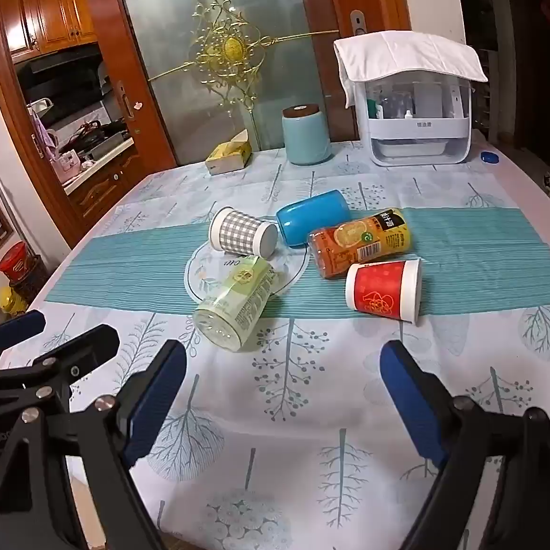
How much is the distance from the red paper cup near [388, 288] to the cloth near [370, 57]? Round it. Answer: Just about 0.44 metres.
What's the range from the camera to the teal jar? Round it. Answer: That's 0.60 metres.
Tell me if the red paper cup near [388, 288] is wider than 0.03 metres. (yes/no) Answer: Yes
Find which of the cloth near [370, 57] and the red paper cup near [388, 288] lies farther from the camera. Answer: The cloth sits farther back.
